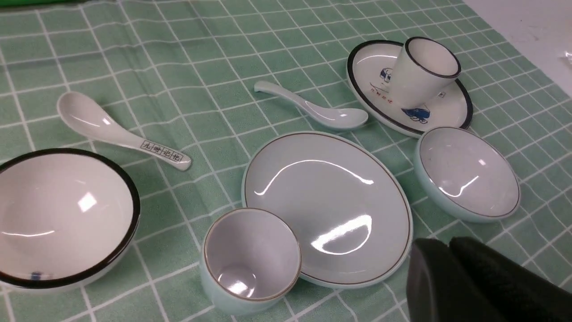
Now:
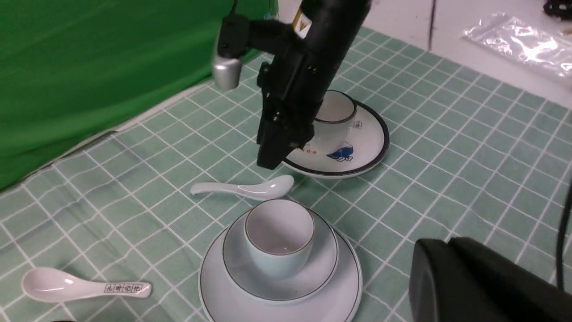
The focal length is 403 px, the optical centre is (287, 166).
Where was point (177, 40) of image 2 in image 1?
out of view
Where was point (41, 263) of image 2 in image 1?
[80, 91]
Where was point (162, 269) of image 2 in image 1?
[207, 149]
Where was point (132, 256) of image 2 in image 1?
[178, 124]
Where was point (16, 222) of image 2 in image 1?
[63, 40]
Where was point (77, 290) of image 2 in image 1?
[112, 135]
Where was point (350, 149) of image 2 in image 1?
[426, 113]
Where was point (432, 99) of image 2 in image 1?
[517, 101]
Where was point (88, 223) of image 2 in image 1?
[139, 73]
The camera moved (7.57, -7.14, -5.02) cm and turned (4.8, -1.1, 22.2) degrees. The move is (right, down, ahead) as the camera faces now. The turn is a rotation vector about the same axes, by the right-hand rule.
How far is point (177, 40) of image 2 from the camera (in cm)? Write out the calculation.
Same point in image 1: out of view, so can't triangulate
Estimated depth ≈ 68.2 cm
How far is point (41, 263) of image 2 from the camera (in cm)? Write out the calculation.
Same point in image 1: (80, 91)
Lens distortion: small
With the camera's turn undone = (80, 91) rotated by (-4.8, 1.1, -22.2) degrees = (84, 206)
Shift in y = 206 − 263 = -57 px
Pixels from centre = 206 − 166 = 40 px
Depth = (focal length × move down − pixels from centre × move ahead) / shift = (403 × (-7.14) − 40 × (-5.02)) / (-57) = (-2877.42 − (-200.8)) / (-57) = -2676.62 / (-57) = 47.0 cm
